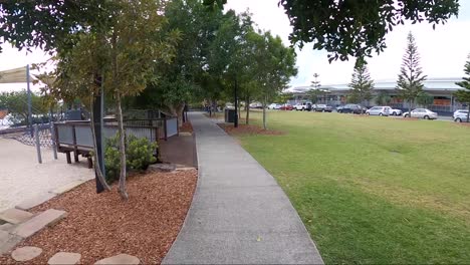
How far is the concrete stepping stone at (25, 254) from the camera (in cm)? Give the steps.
Edge pixels: (11, 256), (42, 250)
Real size ≈ 39.4 cm
Size in the image = √((42 − 11)² + (256 − 250)²) = 32 px
Focal length ≈ 350 px
Distance from the camera = focal length × real size ÷ size in the image = 350 × 39.4 ÷ 32 = 430.9 cm
